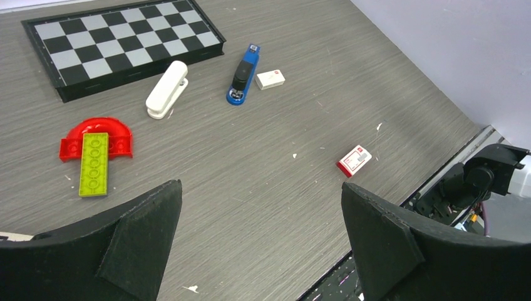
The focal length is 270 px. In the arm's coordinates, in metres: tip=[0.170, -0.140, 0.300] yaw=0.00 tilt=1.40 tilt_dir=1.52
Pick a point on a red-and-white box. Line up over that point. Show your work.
Red-and-white box: at (358, 157)
Going straight down, the gripper lands at: (213, 260)
Error right in the picture ≈ 0.263 m
Error up in the picture ≈ 0.197 m
Picture right, in the arm's axes = (cos(yaw), sin(yaw)) = (cos(0.00), sin(0.00)) = (1.000, 0.000)
Picture up, in the arm's axes = (-sin(yaw), cos(yaw)) = (0.000, 1.000)
Move = error right × picture right + error up × picture up = 0.263 × (1.000, 0.000) + 0.197 × (0.000, 1.000) = (0.263, 0.197) m
New position = tip + move = (0.170, -0.140) + (0.263, 0.197) = (0.433, 0.057) m
Length of the move = √(0.263² + 0.197²) = 0.329 m
Lined up already (within 0.02 m)? 0.329 ≥ 0.02, so no
